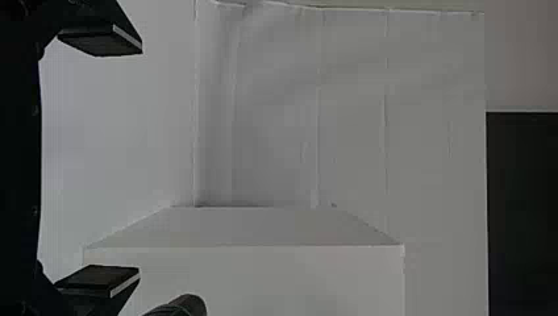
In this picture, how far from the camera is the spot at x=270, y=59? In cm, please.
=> Depth: 95.1 cm.
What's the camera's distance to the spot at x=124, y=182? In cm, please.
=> Somewhere near 45.5 cm.
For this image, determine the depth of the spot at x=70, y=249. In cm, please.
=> Maybe 33.0 cm.
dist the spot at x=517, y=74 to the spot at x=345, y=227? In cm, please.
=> That's roughly 112.3 cm.
